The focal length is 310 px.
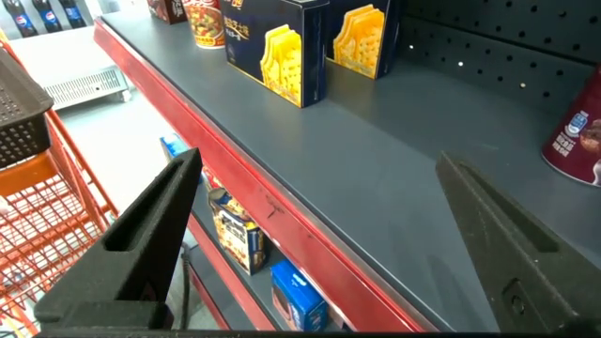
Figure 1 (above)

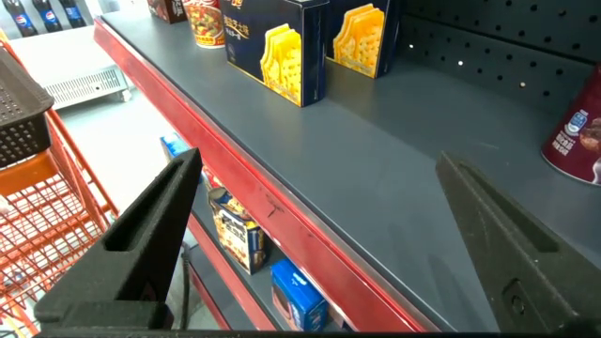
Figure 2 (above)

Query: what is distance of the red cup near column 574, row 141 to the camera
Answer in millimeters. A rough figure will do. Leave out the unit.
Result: 275
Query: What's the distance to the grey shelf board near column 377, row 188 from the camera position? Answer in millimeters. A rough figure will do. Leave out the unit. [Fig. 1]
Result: 286
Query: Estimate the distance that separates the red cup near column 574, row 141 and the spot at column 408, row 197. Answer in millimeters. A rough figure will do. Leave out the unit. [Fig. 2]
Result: 158
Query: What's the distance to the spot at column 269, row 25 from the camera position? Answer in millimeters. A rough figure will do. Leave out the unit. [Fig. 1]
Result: 358
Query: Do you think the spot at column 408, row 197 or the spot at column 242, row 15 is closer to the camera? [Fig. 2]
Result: spot at column 408, row 197
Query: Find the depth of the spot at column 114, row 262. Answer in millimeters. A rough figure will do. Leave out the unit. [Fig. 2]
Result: 72
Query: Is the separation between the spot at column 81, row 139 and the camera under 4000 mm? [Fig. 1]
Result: Yes.
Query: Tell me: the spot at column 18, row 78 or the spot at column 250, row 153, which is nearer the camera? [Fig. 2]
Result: spot at column 250, row 153
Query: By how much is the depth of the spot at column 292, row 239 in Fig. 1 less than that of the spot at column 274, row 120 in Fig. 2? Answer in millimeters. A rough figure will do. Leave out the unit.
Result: 82
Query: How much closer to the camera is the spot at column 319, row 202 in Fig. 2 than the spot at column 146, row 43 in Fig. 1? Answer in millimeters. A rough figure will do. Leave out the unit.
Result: 261
